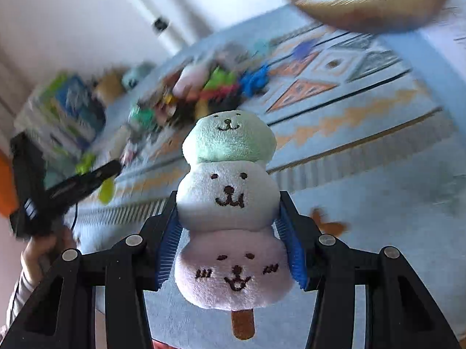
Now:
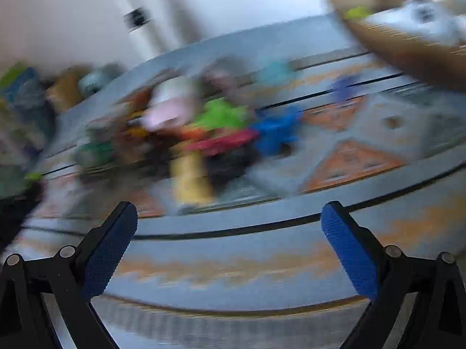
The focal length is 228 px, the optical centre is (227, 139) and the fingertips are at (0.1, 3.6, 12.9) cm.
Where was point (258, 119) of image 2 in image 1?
[245, 77]
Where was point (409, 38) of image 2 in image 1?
[334, 3]
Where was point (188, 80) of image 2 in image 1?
[203, 62]
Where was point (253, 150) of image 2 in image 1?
[241, 96]
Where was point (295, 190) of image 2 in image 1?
[263, 112]
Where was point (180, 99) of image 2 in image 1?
[197, 74]
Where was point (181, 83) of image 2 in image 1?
[198, 64]
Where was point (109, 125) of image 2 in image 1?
[149, 99]
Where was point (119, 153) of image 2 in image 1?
[157, 117]
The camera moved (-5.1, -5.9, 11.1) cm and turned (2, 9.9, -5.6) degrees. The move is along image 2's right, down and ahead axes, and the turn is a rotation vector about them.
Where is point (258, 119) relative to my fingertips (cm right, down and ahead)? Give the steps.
Same point in image 1: (245, 77)
Lens distortion: small
Corrected for the turn = (245, 77) rotated by (-2, -9.9, 5.6) degrees = (211, 86)
Parallax in x = 211 - 258 = -47 px
Pixels from centre = 211 - 227 = -16 px
Depth = (focal length * move right - pixels from centre * move ahead) / parallax = (228 * (-5.1) - (-16) * 11.1) / (-47) = (-1162.8 - (-177.6)) / (-47) = -985.2 / (-47) = 21.0 cm
Right of the camera = (x - centre x) * depth / focal length = (258 - 227) * 21.0 / 228 = 2.9 cm
Down from the camera = (y - centre y) * depth / focal length = (119 - 139) * 21.0 / 228 = -1.8 cm
Offset = (right, down, depth) - fingertips = (2.9, -1.8, 21.0) - (0.1, 3.6, 12.9) = (2.8, -5.4, 8.1) cm
Between the fingers? no
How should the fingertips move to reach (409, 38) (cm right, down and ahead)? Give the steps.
Same point in image 1: (334, 3)
Lens distortion: too large to triangulate
Depth: about 11.9 cm
Right of the camera: about 14.0 cm
Down from the camera: about -7.8 cm
Offset = (right, down, depth) - fingertips = (14.0, -7.8, 11.9) - (0.1, 3.6, 12.9) = (13.9, -11.4, -1.0) cm
Between the fingers? no
